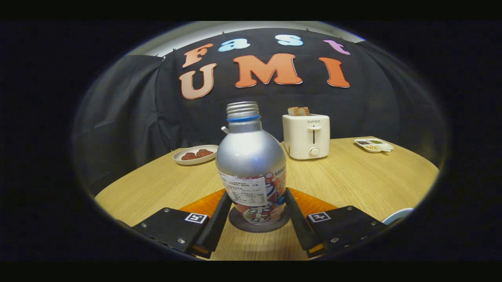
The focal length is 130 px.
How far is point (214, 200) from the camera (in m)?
0.115
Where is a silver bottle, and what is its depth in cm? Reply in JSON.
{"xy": [251, 160], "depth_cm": 9.9}
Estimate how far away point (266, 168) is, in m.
0.101
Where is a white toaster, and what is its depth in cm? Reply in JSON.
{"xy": [306, 135], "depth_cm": 33.5}
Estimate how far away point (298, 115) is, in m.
0.404
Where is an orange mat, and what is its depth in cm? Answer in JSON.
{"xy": [315, 203], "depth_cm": 9.9}
